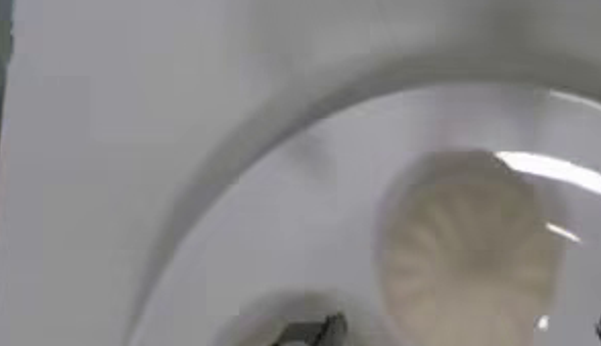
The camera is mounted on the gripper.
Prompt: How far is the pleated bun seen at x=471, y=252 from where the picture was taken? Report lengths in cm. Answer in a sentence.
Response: The image puts the pleated bun seen at x=471, y=252 at a depth of 29.9 cm.

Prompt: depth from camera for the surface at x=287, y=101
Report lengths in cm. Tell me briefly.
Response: The surface at x=287, y=101 is at a depth of 31.5 cm.

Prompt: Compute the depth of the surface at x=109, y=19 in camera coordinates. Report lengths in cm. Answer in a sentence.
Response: The distance between the lens and the surface at x=109, y=19 is 32.6 cm.

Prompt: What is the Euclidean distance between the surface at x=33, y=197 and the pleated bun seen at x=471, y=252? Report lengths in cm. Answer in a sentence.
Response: A string stretched from the surface at x=33, y=197 to the pleated bun seen at x=471, y=252 would measure 19.9 cm.

